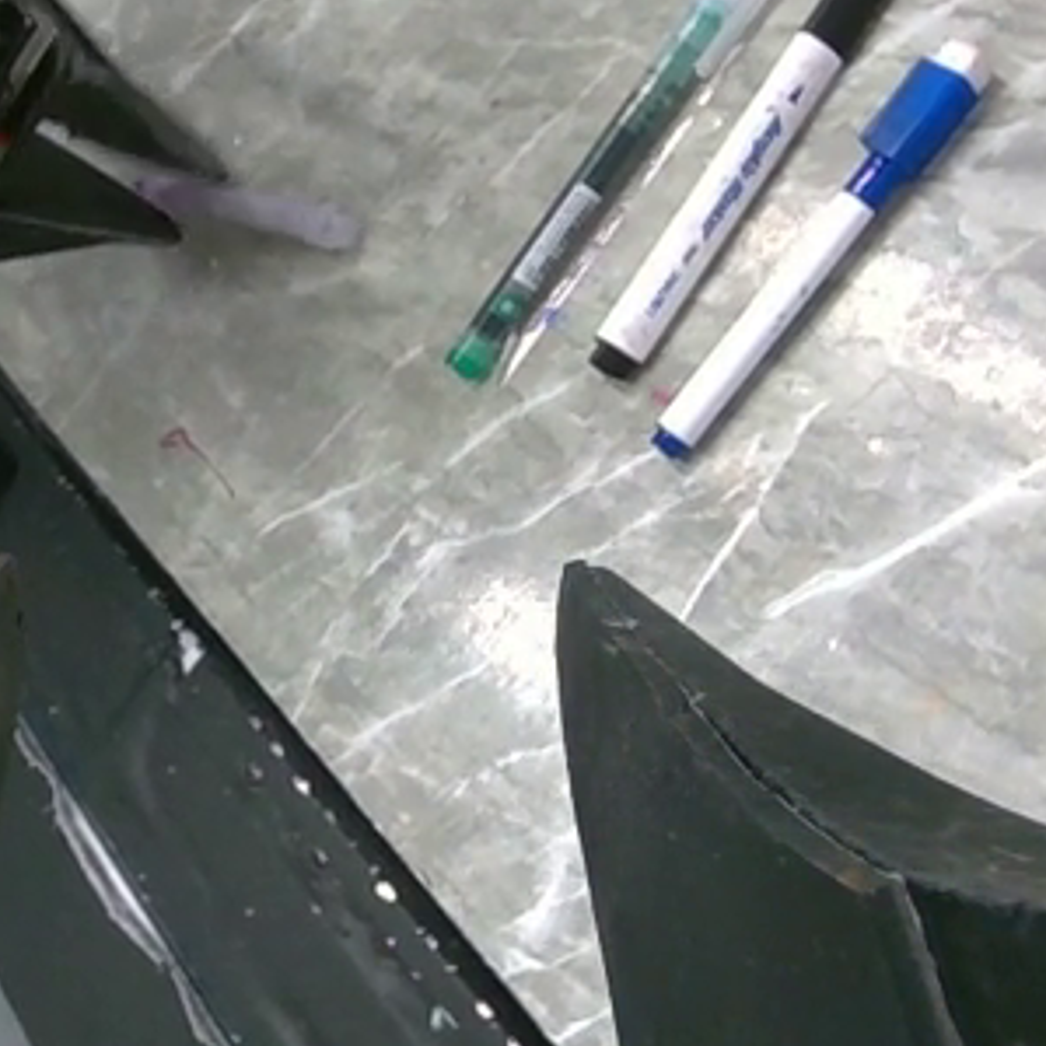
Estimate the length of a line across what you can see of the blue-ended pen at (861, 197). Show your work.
Actual size ≈ 11.0 cm
Edge pixels: (670, 453), (975, 47)
Size in the image = √((975 - 670)² + (453 - 47)²) = 508 px
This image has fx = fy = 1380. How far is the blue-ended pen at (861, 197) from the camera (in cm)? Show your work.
Distance from the camera = focal length · actual size / size in the image = 1380 · 11.0 / 508 = 29.9 cm
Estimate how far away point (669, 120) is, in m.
0.35
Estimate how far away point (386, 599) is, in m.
0.37
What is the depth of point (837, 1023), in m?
0.06
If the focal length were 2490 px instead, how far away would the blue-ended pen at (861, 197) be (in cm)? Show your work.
Distance from the camera = focal length · actual size / size in the image = 2490 · 11.0 / 508 = 53.9 cm
